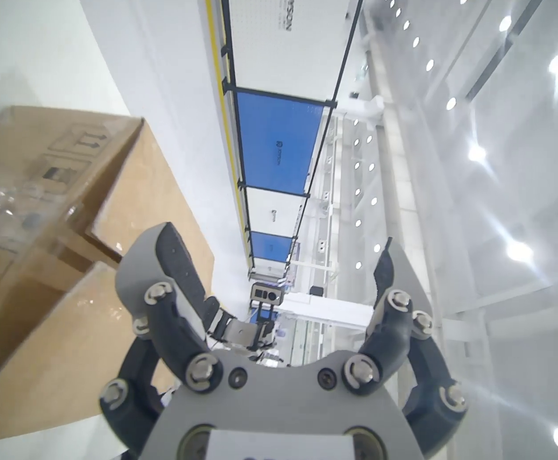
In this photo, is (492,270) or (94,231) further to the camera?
(492,270)

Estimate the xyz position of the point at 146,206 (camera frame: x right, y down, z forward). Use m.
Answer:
(-0.125, -0.022, 0.197)

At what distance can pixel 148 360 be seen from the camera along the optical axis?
75 mm

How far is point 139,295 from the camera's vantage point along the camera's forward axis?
0.257ft

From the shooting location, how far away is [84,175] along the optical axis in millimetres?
147

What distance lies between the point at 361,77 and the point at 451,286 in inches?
253.79

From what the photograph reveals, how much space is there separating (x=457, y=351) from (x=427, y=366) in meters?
5.784

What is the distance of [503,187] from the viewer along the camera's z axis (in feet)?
10.687

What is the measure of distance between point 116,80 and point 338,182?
6732mm

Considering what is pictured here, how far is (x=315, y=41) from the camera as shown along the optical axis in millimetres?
1722

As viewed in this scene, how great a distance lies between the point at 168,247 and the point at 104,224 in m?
0.096

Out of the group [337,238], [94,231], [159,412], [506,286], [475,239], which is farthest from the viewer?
[337,238]

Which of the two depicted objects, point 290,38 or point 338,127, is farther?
point 338,127

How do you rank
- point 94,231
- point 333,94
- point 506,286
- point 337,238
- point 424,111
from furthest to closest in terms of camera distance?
point 337,238 > point 424,111 > point 506,286 > point 333,94 > point 94,231

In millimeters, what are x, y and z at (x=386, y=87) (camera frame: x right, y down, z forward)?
(3167, -4230, 6025)

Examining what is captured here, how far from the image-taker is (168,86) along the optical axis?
1358 millimetres

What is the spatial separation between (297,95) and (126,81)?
1.599m

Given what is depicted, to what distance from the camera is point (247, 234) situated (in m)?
4.539

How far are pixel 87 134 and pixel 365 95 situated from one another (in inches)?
316.15

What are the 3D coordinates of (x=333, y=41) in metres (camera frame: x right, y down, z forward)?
(0.452, -1.595, 1.702)

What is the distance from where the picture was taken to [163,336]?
0.068 m

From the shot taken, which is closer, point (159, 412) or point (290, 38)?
point (159, 412)

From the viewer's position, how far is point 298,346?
6.719m
